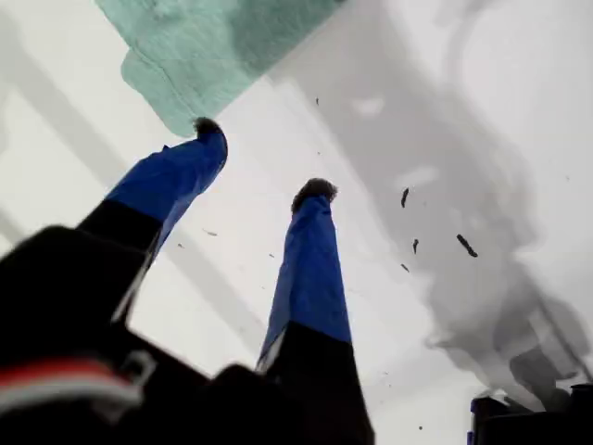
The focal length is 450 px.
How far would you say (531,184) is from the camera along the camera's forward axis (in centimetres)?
20.6

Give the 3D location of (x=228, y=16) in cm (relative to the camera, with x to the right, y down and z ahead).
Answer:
(-3.0, -9.4, 20.7)

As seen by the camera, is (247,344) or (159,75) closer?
(159,75)

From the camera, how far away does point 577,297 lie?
0.23 meters

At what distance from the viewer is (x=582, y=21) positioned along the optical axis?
6.34 inches

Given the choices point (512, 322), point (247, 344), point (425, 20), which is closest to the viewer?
point (425, 20)

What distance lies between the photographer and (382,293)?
0.28 m

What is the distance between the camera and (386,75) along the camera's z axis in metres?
0.20

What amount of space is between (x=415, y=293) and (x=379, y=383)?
0.313 feet

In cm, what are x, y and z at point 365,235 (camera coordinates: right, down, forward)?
(4.1, 0.8, 25.8)

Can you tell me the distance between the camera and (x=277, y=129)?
23.5 centimetres

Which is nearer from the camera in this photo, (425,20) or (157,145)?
(425,20)

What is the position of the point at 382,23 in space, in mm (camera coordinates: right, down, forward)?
(36, -81, 187)

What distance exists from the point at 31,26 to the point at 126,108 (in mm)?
65

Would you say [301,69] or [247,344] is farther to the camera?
[247,344]

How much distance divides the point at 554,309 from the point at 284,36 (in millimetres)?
195

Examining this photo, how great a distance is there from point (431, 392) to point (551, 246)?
146 millimetres

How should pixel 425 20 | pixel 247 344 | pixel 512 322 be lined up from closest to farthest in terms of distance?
pixel 425 20, pixel 512 322, pixel 247 344

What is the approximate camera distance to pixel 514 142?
198 millimetres

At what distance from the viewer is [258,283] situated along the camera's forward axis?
12.45 inches

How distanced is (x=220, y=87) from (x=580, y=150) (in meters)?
0.17

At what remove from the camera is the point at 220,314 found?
1.156ft
